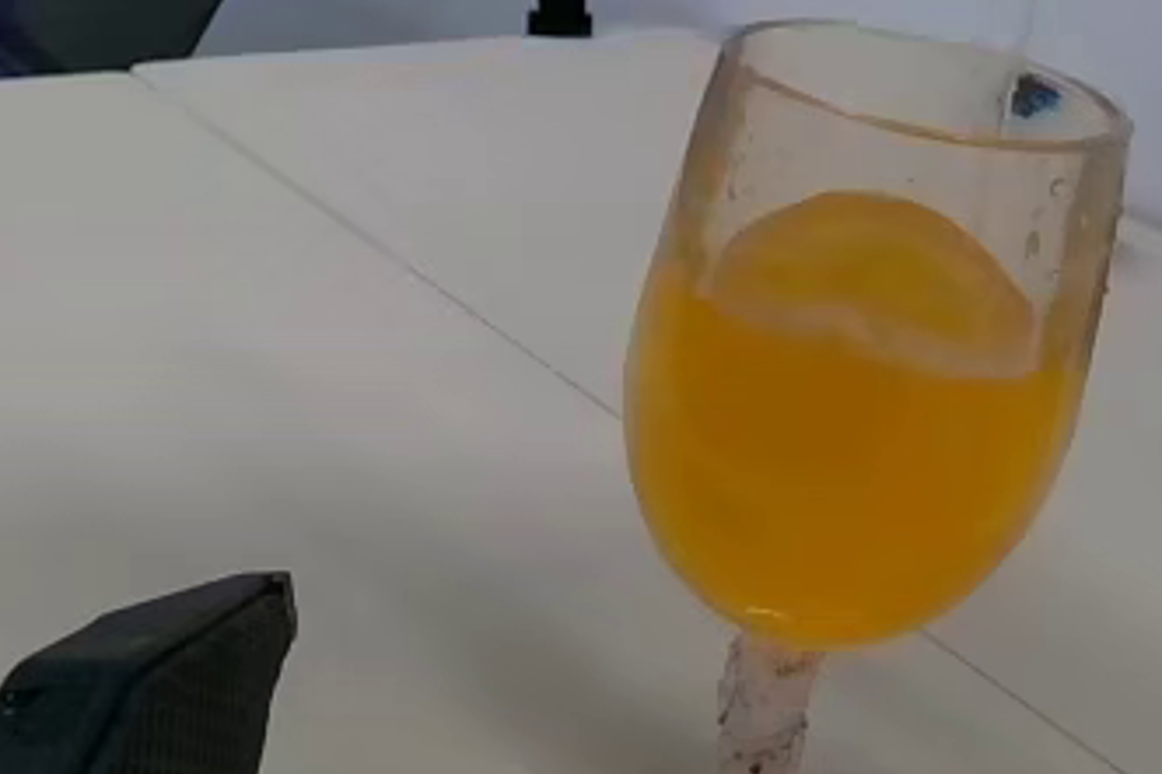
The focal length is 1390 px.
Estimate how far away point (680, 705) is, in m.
0.34
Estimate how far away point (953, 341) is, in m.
0.19
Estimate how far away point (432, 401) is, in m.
0.45
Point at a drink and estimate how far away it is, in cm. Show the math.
Pixel: (848, 394)
Opposite edges: (631, 368), (1052, 473)
Apparent size = sqrt((1052 - 631)^2 + (473 - 368)^2) = 434 px
Physical size ≈ 6.5 cm
Depth = focal length * physical size / apparent size = 1390 * 6.5 / 434 = 20.8 cm
